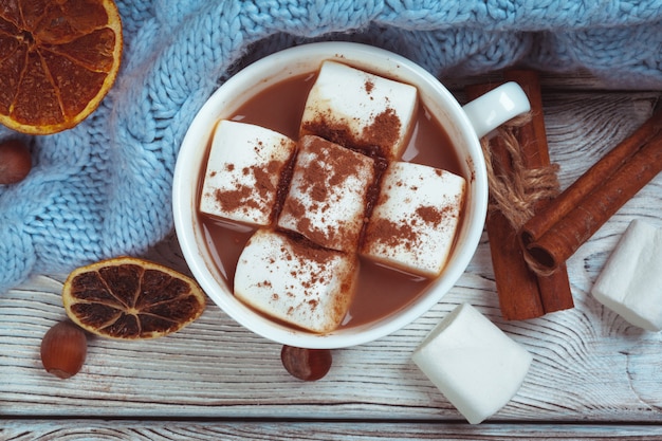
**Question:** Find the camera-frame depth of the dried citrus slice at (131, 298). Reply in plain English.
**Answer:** It's about 38.1 centimetres away.

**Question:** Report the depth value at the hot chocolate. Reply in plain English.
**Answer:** Around 35.6 centimetres.

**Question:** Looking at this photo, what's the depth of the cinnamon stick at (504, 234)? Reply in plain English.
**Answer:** Estimated at 38.5 centimetres.

